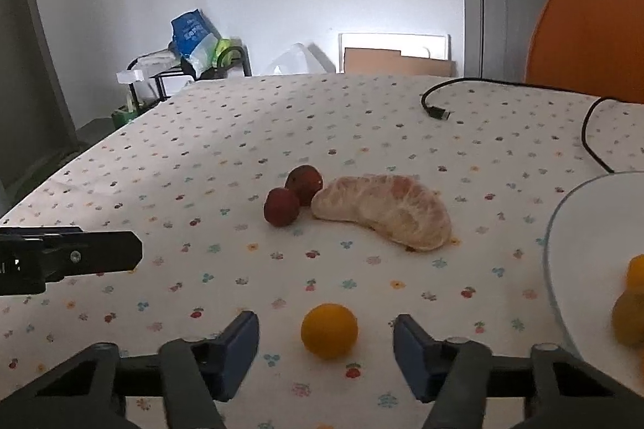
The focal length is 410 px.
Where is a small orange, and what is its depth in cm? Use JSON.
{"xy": [328, 330], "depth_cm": 17.3}
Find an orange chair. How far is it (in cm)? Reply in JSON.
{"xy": [634, 35], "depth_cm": 46.4}
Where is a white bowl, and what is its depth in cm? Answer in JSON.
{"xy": [585, 212], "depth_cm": 19.1}
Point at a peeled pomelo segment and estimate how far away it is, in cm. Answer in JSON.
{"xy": [387, 209], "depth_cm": 24.5}
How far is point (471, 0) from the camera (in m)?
1.337
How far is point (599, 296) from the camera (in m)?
0.169
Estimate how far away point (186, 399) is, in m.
0.067
